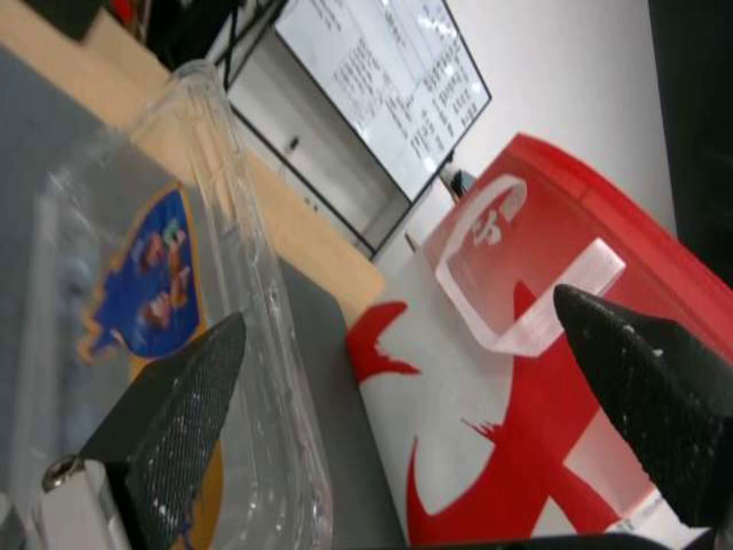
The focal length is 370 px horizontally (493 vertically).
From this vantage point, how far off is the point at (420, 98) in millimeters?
2688 millimeters.

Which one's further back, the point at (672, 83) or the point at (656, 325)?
The point at (672, 83).

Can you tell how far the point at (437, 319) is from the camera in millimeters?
375 millimeters.

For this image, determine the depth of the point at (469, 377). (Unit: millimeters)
322 millimeters.

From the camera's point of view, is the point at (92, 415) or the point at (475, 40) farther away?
The point at (475, 40).

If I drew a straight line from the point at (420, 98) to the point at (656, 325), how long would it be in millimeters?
2818 millimeters.

